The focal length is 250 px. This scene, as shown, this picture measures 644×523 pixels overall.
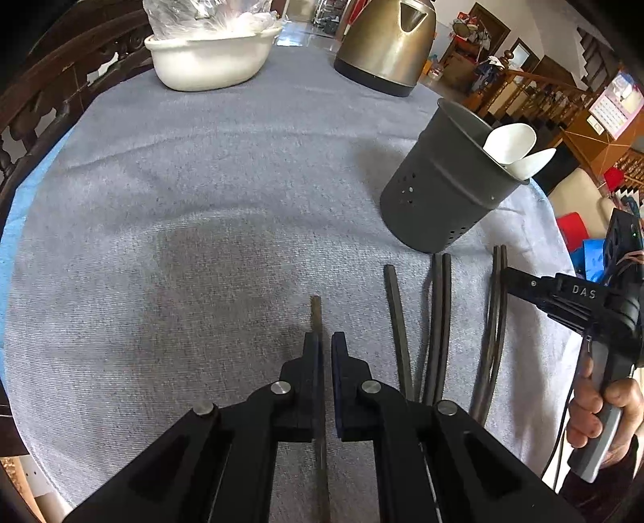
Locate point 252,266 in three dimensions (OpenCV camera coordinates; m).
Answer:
(-0.042, -0.006, 0.148)

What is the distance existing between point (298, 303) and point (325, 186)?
0.327ft

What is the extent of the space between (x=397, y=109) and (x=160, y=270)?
379 millimetres

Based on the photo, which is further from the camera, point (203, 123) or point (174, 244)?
point (203, 123)

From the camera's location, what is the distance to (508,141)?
0.103 m

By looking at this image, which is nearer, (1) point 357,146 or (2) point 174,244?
(2) point 174,244

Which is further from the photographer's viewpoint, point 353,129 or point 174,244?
point 353,129

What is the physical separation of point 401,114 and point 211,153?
284 mm

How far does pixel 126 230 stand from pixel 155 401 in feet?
0.375

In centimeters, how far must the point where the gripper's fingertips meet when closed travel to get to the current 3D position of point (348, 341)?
2.2

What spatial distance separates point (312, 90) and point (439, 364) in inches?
13.68

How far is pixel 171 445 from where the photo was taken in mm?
45

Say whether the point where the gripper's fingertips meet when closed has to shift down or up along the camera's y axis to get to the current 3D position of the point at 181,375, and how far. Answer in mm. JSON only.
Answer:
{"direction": "down", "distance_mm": 20}

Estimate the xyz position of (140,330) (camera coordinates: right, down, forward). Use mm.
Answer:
(-105, 32, 113)

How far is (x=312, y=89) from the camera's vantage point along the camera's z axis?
26.9cm

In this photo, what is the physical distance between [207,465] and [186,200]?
163mm

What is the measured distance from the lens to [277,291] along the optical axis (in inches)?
5.74

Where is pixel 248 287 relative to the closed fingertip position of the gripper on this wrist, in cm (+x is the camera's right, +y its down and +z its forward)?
(-4.2, -2.8, 1.1)

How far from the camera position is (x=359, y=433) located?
6.3 cm

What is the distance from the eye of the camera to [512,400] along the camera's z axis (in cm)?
15.8

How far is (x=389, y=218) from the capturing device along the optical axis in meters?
0.187

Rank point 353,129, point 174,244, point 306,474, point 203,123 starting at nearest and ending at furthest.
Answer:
point 306,474 → point 174,244 → point 203,123 → point 353,129

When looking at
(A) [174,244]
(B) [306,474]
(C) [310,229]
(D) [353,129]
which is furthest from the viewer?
(D) [353,129]

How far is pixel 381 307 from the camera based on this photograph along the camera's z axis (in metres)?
0.160

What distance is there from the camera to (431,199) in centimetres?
15.2

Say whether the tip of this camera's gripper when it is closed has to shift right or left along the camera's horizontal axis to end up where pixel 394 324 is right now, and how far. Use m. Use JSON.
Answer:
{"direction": "right", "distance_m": 0.049}

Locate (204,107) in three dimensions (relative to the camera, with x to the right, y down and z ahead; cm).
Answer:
(-12.8, -18.6, 20.3)
